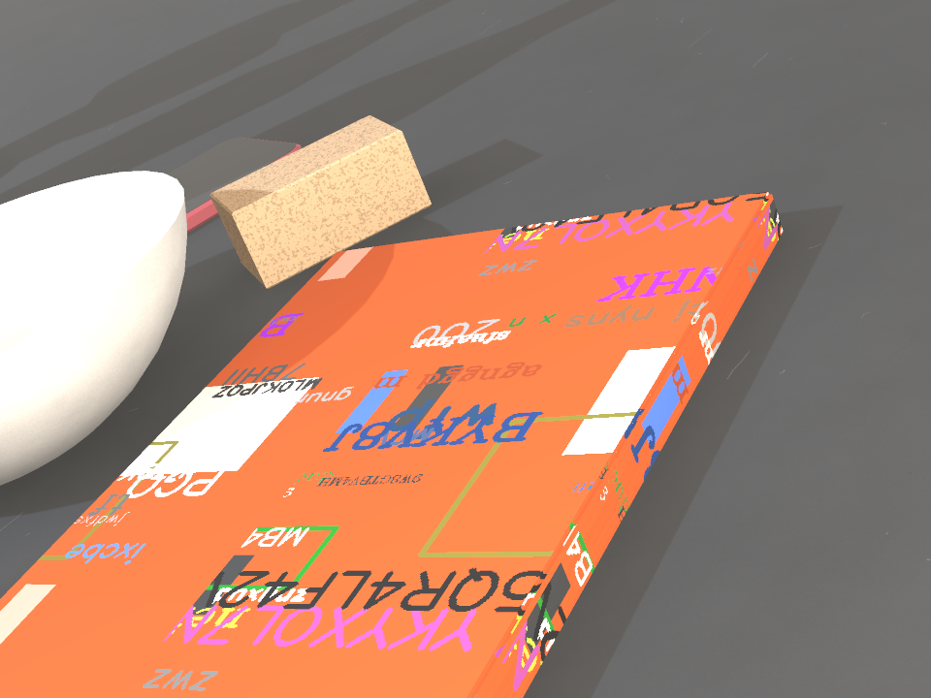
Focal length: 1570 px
Which is more close to camera, pixel (730, 246) or the box located at (321, 200)?
Pixel (730, 246).

checking depth order, pixel (48, 170) or pixel (63, 298) nearer the camera?
Pixel (63, 298).

Any idea how far pixel (202, 482) is from the box located at (321, 200)? Spell it out.
One hundred eighty-five millimetres.

camera to pixel (147, 156) distance pls
Spell it out.
Eight hundred sixty millimetres.

I want to know how far pixel (722, 222) is from pixel (730, 246). Spell it out.
Nineteen millimetres.

depth of pixel (202, 482)
Spell it out.
Four hundred fifty-six millimetres.

What's the depth of pixel (722, 222) in this frame? Spell it out.
Four hundred eighty-two millimetres.

From where this photo was taken, how far away is pixel (621, 362)? Spell it out.
Four hundred twenty-eight millimetres.

